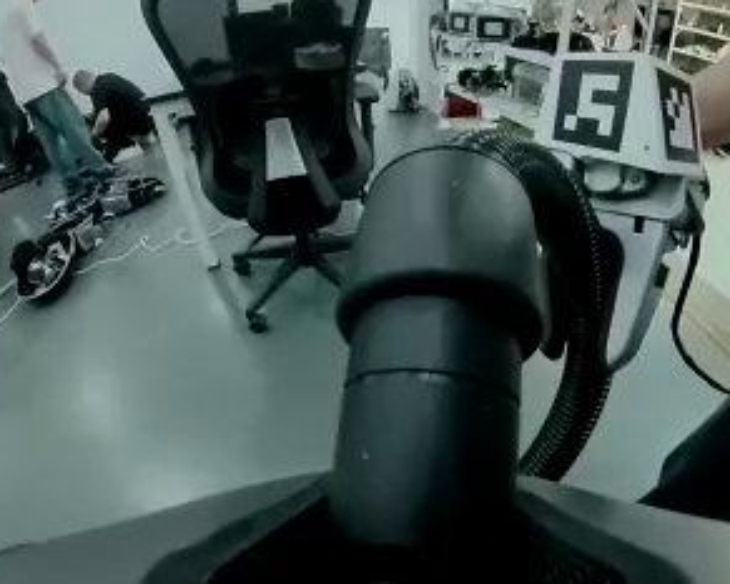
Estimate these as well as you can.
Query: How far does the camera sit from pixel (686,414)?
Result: It's roughly 0.905 m from the lens.
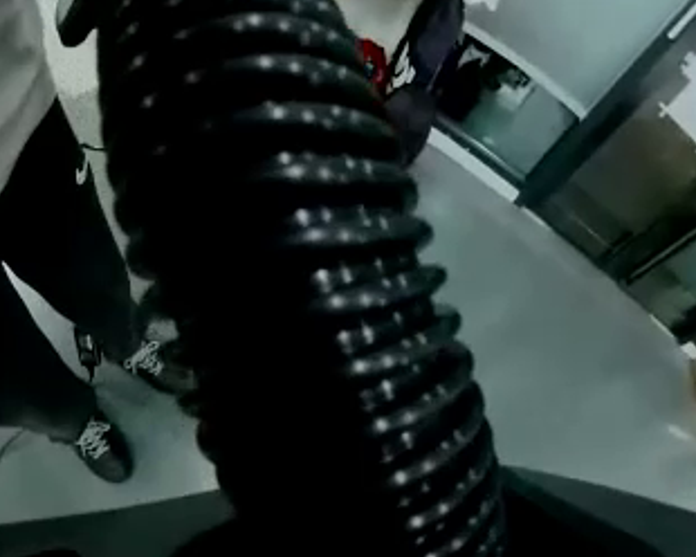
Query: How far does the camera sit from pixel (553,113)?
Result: It's roughly 1.618 m from the lens.
